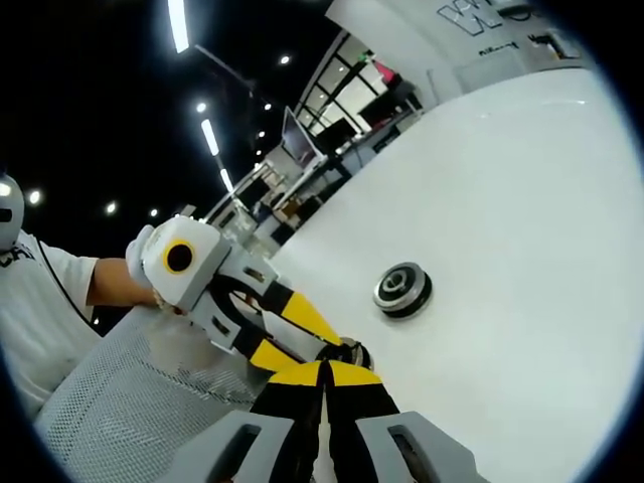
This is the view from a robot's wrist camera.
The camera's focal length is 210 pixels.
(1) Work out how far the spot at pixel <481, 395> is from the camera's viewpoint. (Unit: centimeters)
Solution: 6.3 cm
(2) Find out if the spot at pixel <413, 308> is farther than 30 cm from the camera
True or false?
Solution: False
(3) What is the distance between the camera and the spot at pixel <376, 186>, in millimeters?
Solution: 419 mm
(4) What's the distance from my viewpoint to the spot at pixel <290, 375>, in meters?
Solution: 0.082 m
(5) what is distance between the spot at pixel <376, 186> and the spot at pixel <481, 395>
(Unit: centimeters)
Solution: 41.5 cm
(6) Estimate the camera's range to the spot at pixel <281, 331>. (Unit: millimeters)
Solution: 253 mm
